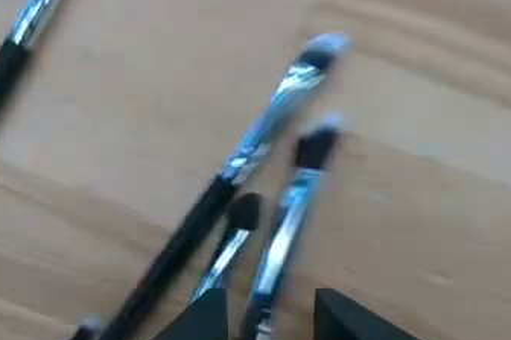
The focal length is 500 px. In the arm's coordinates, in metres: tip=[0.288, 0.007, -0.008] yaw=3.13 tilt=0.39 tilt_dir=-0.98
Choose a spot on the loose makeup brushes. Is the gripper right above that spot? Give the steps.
Loose makeup brushes: pixel (190, 245)
Where the gripper would land: (281, 299)
Error right in the image ≈ -0.022 m
Error up in the image ≈ 0.012 m
Image right, in the arm's axes = (cos(yaw), sin(yaw)) = (cos(3.13), sin(3.13)) = (-1.000, 0.012)
Image up, in the arm's axes = (-sin(yaw), cos(yaw)) = (-0.012, -1.000)
Move = error right × image right + error up × image up = -0.022 × (-1.000, 0.012) + 0.012 × (-0.012, -1.000) = (0.022, -0.012) m
Target = tip + move = (0.288, 0.007) + (0.022, -0.012) = (0.310, -0.005) m
Distance to move = √(0.022² + (-0.012)²) = 0.025 m
Lined up (within 0.02 m)? 0.025 ≥ 0.02, so no
